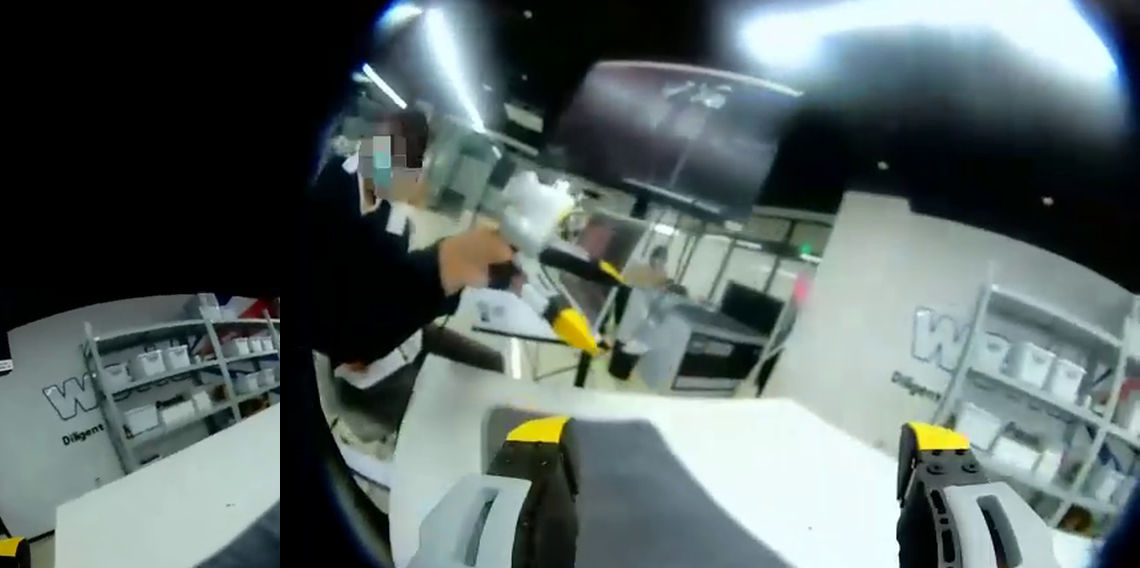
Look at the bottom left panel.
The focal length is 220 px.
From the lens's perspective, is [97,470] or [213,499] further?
[97,470]

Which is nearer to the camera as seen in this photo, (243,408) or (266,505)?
(266,505)

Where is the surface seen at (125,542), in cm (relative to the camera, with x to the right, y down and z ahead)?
(-4.1, 29.0, 50.0)

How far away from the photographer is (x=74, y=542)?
57.0cm

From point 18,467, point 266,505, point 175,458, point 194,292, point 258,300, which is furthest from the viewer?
point 258,300

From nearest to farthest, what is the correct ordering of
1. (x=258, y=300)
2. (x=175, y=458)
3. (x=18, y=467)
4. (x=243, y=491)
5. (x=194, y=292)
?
(x=243, y=491) → (x=175, y=458) → (x=18, y=467) → (x=194, y=292) → (x=258, y=300)

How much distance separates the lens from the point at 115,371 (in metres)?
2.246

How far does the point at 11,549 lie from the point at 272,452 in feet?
2.673

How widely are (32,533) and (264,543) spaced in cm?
270.5

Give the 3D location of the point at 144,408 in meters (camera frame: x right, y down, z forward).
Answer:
(0.051, -0.226, 2.450)

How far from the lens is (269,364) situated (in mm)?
3581

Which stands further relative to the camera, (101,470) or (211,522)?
(101,470)

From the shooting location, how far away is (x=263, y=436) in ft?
2.856

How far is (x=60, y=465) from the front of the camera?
8.048ft

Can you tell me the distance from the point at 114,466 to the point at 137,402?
88.1cm

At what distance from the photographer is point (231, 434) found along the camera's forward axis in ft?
3.530

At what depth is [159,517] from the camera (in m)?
0.564

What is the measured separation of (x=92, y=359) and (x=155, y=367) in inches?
32.88

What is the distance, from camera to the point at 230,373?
3431 millimetres

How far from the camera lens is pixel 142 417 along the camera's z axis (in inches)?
96.25

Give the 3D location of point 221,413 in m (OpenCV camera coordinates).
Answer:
(1.205, -0.234, 3.069)

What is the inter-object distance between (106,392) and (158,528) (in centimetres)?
169.5

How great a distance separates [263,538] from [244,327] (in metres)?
3.732
